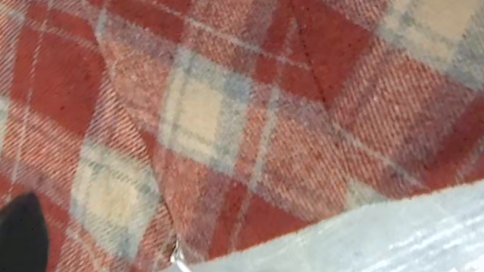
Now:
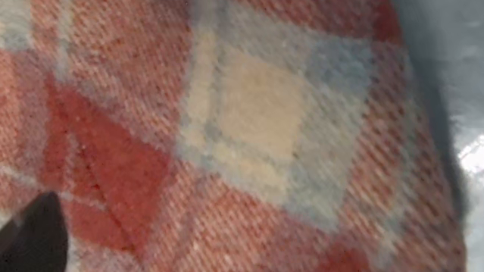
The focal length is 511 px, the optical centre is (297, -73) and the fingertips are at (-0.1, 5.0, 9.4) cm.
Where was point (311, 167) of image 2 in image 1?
[473, 44]
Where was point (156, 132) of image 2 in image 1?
[366, 17]
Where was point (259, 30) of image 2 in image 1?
out of view
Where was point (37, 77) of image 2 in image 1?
out of view
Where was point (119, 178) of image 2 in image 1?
[327, 48]
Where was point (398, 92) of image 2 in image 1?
out of view
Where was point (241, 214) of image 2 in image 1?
[413, 77]
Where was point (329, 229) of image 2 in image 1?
[476, 87]
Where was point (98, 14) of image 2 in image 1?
out of view
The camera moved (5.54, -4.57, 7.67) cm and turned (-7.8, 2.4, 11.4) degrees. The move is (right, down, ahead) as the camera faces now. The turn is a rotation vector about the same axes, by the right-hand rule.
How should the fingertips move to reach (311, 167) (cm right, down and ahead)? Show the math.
Same point in image 1: (473, 44)
Lens distortion: small
With the camera's turn undone = (473, 44) rotated by (7.8, -2.4, -11.4) degrees = (459, -62)
Disparity in y = -62 - 167 = -229 px
Pixels from centre = -62 - (-73) = 11 px
Depth = (focal length * move down - pixels from centre * move ahead) / disparity = (511 * (-4.57) - 11 * 7.67) / (-229) = (-2335.27 - 84.37) / (-229) = -2419.64 / (-229) = 10.6 cm
Right of the camera ≈ 0.3 cm
Down from the camera ≈ 4.7 cm
From the fingertips = (right, down, depth) - fingertips = (0.3, 4.7, 10.6) - (-0.1, 5.0, 9.4) = (0.4, -0.3, 1.2) cm
Would closing now pinch that exact spot? maybe
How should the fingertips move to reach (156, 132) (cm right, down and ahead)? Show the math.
Same point in image 1: (366, 17)
Lens distortion: small
With the camera's turn undone = (366, 17) rotated by (7.8, -2.4, -11.4) degrees = (353, -66)
Disparity in y = -66 - 132 = -198 px
Pixels from centre = -66 - (-73) = 7 px
Depth = (focal length * move down - pixels from centre * move ahead) / disparity = (511 * (-4.57) - 7 * 7.67) / (-198) = (-2335.27 - 53.69) / (-198) = -2388.96 / (-198) = 12.1 cm
Right of the camera ≈ -3.3 cm
Down from the camera ≈ 4.6 cm
From the fingertips = (right, down, depth) - fingertips = (-3.3, 4.6, 12.1) - (-0.1, 5.0, 9.4) = (-3.2, -0.4, 2.7) cm
Would closing now pinch that exact spot? no
